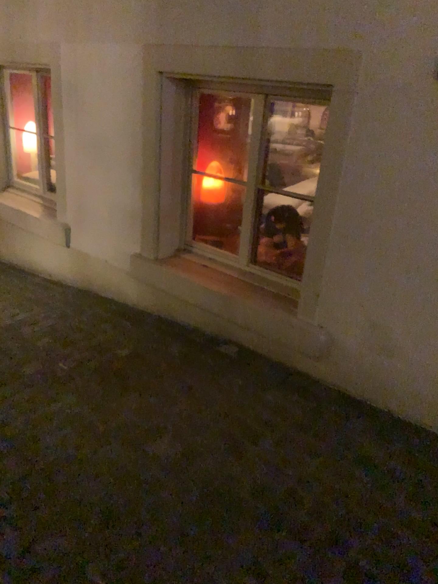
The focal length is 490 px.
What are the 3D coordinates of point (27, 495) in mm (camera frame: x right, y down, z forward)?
(-655, 696, 1674)

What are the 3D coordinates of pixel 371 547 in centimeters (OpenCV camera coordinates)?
(47, 79, 151)

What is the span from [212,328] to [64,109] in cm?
174

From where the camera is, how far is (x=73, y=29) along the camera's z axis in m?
2.88

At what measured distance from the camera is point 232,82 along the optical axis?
2324 millimetres

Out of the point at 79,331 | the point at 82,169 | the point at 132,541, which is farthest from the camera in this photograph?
the point at 82,169

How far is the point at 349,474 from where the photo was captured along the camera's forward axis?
1795mm

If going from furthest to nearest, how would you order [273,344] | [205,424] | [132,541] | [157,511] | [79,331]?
1. [79,331]
2. [273,344]
3. [205,424]
4. [157,511]
5. [132,541]

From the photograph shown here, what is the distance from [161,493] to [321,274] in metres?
1.15

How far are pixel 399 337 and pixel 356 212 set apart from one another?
0.56m

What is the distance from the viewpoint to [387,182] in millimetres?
1906

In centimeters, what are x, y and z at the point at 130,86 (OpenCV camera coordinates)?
(-50, -115, 272)

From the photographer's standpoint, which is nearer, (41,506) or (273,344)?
(41,506)

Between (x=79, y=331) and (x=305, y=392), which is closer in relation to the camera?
(x=305, y=392)

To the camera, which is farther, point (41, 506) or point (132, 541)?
point (41, 506)

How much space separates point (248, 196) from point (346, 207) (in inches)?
29.0

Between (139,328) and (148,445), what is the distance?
3.38ft

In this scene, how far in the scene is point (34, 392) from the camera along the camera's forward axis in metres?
2.24

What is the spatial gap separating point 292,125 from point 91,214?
153cm

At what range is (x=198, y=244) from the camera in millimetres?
3066

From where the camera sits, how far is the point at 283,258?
2.72m

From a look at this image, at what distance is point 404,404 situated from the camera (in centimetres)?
209

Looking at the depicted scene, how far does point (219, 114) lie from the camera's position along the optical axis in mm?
2658
